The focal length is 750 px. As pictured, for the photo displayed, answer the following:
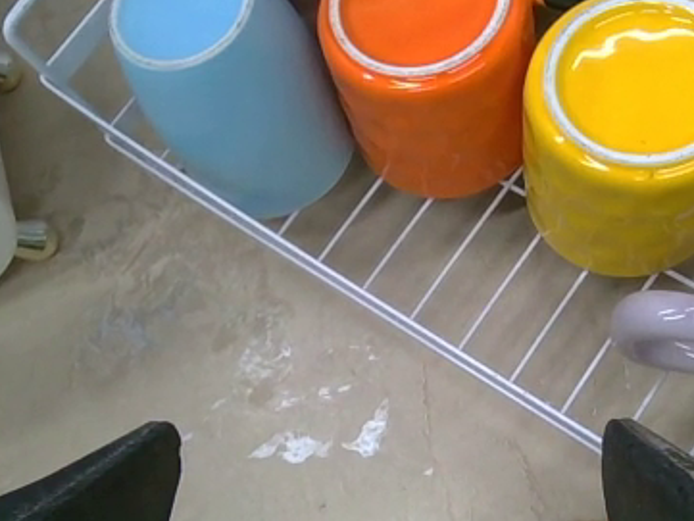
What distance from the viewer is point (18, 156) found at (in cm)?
48.6

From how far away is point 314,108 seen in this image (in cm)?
32.3

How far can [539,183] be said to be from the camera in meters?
0.287

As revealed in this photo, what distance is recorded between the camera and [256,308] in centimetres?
40.7

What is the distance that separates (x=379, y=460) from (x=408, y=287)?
89 millimetres

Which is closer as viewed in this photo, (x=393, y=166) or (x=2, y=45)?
(x=393, y=166)

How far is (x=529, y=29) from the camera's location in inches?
11.07

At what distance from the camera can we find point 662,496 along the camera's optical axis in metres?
0.105

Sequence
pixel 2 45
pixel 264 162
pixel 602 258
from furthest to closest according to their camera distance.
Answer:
pixel 2 45 > pixel 264 162 > pixel 602 258

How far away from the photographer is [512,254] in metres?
0.379

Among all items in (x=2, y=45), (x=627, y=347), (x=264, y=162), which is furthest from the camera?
(x=2, y=45)

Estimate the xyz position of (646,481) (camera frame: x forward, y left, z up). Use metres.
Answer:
(0.113, -0.048, -0.035)

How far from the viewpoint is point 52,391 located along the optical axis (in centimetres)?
42.3

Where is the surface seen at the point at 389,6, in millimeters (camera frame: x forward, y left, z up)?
(291, -17, 96)

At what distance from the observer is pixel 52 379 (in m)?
0.425

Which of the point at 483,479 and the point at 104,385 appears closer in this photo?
the point at 483,479

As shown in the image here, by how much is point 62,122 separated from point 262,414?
232mm

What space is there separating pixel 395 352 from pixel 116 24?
19.2 cm

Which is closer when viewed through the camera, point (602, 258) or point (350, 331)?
point (602, 258)

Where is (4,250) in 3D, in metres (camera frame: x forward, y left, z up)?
(0.405, 0.175, 0.004)

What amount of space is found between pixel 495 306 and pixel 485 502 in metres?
0.097

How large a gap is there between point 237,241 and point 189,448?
115mm

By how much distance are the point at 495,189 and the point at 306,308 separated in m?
0.118
